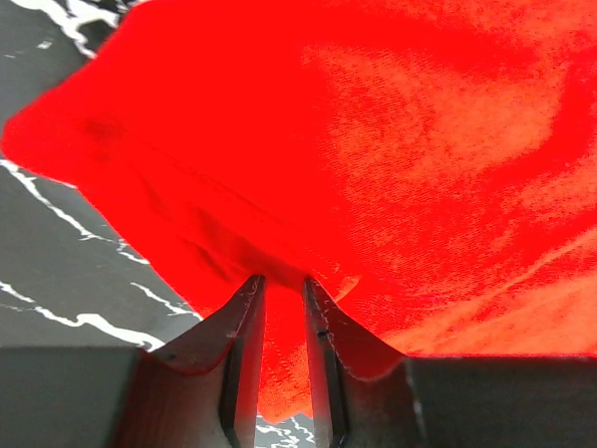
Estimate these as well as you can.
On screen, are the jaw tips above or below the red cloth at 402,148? Below.
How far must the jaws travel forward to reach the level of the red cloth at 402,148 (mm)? 18 millimetres.
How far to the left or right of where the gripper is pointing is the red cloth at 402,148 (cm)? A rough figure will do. Right by 4 centimetres.
